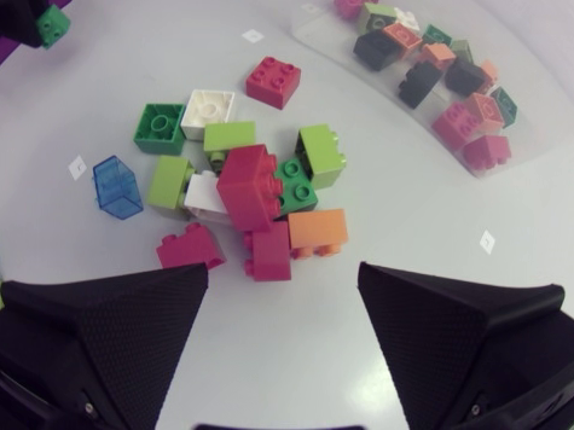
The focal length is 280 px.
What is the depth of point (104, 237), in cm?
16.5
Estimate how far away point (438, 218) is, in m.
0.19
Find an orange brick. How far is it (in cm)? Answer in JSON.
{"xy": [317, 226], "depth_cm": 14.7}
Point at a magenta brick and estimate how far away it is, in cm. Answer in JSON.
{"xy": [457, 123], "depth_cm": 17.6}
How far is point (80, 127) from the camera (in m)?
0.19
